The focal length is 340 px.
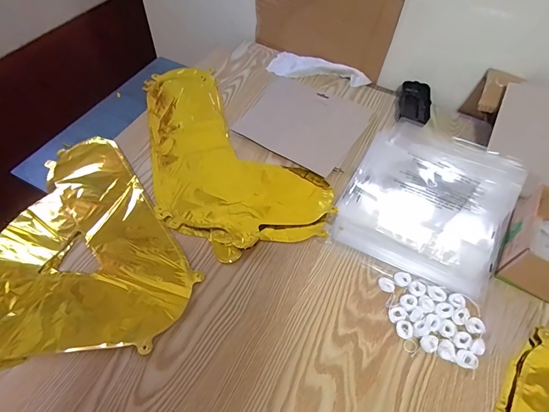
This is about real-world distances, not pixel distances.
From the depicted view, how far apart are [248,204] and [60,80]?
0.72 metres

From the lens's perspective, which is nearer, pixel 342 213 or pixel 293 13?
pixel 342 213

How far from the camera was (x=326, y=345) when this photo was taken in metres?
0.40

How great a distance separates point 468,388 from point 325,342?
0.17 m

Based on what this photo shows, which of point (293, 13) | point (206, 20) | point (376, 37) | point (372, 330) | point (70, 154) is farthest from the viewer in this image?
point (206, 20)

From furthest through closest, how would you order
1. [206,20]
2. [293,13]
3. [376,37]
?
[206,20]
[293,13]
[376,37]

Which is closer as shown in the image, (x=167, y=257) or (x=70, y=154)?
(x=167, y=257)

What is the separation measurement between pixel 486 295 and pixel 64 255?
0.56 meters

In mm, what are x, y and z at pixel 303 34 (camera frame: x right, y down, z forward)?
(59, -364, 742)

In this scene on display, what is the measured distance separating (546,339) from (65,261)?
2.013 ft

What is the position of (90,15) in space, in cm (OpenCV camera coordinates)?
(-48.7, -50.0, 88.6)

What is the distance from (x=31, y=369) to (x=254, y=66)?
0.65 metres

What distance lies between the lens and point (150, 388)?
355 millimetres

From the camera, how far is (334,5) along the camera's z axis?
65.5 cm

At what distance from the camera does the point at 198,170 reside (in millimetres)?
548

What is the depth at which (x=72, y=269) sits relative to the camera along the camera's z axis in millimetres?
433

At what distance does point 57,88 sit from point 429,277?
96.9cm

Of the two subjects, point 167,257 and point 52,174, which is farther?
point 52,174

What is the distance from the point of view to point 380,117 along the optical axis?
652 mm

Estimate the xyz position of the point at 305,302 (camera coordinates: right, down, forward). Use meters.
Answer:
(0.038, 0.125, 0.427)

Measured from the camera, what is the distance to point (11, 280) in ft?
1.35

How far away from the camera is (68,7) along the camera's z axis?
0.98 metres

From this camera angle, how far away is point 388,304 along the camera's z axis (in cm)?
43.2
